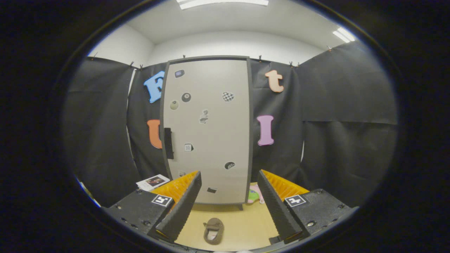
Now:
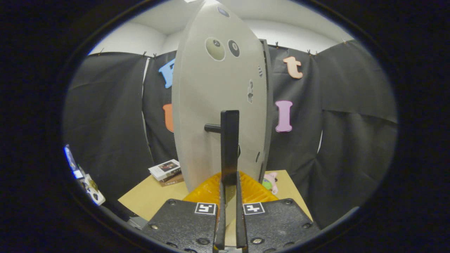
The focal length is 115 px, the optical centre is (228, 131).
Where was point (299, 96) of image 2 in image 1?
[280, 110]
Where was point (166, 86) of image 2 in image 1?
[151, 101]
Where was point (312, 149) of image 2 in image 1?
[295, 159]
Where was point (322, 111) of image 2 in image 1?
[303, 122]
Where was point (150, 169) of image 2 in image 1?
[138, 183]
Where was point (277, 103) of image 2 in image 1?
[258, 118]
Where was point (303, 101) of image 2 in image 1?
[284, 114]
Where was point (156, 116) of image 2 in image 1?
[140, 131]
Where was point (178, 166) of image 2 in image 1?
[165, 180]
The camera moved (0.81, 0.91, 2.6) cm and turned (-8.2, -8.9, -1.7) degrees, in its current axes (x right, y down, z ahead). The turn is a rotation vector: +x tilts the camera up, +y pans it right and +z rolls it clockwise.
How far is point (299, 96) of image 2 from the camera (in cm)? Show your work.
In image 1: (280, 110)
Lens distortion: too large to triangulate
Estimated depth ≈ 87.2 cm
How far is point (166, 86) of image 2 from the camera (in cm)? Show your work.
In image 1: (151, 101)
Lens distortion: too large to triangulate
Estimated depth ≈ 95.5 cm
